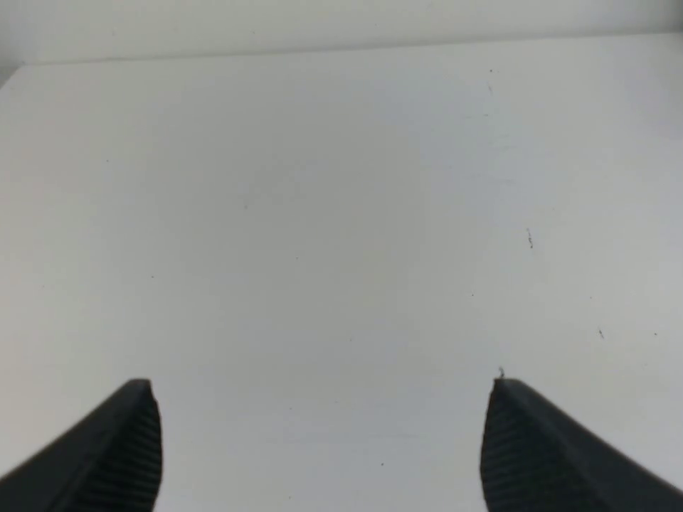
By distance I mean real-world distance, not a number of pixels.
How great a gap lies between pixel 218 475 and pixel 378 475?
2.44 inches

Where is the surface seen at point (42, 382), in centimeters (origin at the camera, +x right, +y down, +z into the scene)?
(-13.4, 5.7, 28.3)

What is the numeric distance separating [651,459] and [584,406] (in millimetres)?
30

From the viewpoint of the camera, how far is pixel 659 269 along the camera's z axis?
0.326 metres

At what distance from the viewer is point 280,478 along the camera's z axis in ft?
0.805

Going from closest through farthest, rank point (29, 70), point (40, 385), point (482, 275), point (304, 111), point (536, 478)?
point (536, 478) < point (40, 385) < point (482, 275) < point (304, 111) < point (29, 70)

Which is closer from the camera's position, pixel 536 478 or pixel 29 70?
pixel 536 478

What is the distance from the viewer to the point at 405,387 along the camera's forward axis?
0.907 ft

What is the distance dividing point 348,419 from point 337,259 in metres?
0.098

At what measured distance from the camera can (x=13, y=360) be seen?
292mm

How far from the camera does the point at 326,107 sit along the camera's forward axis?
1.516 feet

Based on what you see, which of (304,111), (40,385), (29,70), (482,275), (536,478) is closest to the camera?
(536,478)

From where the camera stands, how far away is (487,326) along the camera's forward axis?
0.987 ft

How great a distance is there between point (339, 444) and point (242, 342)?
0.070 meters

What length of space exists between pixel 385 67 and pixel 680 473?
0.359 metres

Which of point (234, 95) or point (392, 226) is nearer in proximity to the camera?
point (392, 226)

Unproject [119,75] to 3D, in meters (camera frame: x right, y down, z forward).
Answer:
(-0.180, -0.147, 0.518)

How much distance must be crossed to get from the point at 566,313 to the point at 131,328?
0.676ft

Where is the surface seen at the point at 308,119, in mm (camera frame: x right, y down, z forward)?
(-23, -96, 451)

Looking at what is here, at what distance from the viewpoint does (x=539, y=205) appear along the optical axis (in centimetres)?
36.8

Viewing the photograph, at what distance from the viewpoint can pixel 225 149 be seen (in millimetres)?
425

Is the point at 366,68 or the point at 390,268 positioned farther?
the point at 366,68

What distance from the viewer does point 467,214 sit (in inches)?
14.29
